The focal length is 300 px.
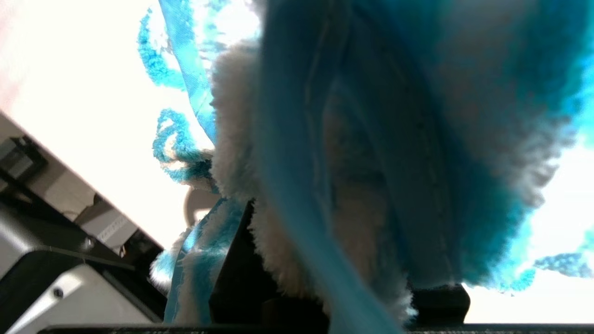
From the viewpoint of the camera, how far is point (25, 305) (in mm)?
246

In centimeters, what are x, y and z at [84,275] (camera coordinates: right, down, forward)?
(-19.0, 9.6, 26.4)

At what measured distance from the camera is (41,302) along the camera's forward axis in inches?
9.82

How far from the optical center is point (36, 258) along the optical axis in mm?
247

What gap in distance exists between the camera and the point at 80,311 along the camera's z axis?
0.256 m

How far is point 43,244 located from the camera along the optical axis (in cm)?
25.1

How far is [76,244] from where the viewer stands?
0.909 ft

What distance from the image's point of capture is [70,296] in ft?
0.840

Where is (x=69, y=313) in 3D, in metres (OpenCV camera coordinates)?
(-0.195, 0.124, 0.253)

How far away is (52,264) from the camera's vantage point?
0.254 metres

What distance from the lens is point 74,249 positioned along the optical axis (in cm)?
27.1
